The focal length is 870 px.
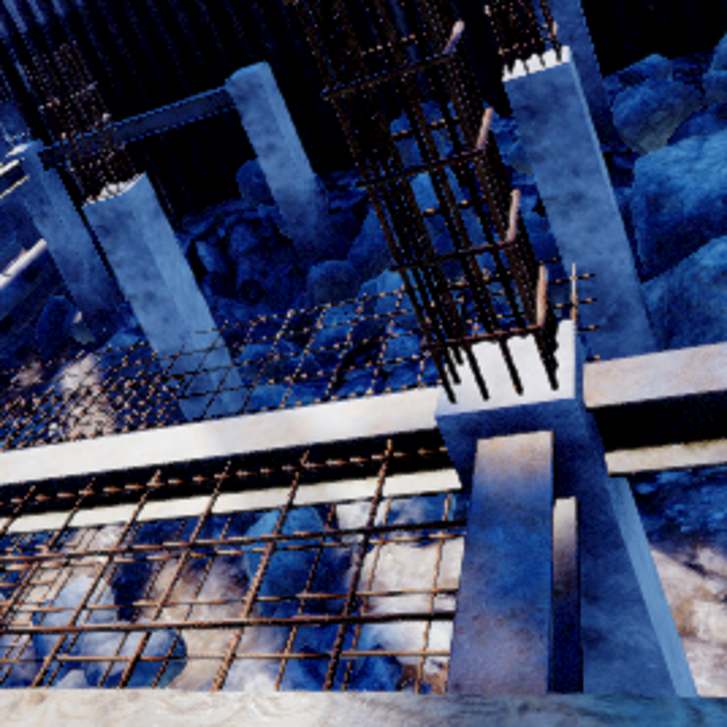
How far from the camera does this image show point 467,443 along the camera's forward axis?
407cm

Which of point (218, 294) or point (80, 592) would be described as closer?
point (80, 592)

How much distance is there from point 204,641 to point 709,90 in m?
9.69

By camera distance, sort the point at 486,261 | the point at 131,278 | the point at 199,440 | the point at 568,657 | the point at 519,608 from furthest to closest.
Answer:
the point at 486,261, the point at 131,278, the point at 199,440, the point at 568,657, the point at 519,608

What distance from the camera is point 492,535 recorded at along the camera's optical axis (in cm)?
355

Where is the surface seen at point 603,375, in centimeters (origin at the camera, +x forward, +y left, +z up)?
(412, -104, -1)

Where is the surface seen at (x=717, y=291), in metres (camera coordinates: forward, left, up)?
(9.01, -3.40, 0.80)

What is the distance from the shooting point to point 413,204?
3.51 metres

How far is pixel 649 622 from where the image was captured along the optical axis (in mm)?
4427

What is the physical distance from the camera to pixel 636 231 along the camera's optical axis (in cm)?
1067

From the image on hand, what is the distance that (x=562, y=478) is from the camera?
13.3 ft

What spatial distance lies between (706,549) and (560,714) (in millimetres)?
5908

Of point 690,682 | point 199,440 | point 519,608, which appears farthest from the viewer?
point 690,682

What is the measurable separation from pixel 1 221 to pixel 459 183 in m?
21.1

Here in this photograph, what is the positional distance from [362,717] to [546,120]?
6365 millimetres

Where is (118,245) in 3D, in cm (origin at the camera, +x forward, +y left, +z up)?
(996, 292, 142)

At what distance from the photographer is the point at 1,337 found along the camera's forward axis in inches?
697

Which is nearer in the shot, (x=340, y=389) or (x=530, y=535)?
(x=530, y=535)

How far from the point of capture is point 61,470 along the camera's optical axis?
5048mm

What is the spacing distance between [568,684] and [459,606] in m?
0.45

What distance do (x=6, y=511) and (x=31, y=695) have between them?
217 cm

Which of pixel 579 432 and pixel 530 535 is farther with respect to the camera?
pixel 579 432

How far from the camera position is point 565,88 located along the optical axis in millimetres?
7928
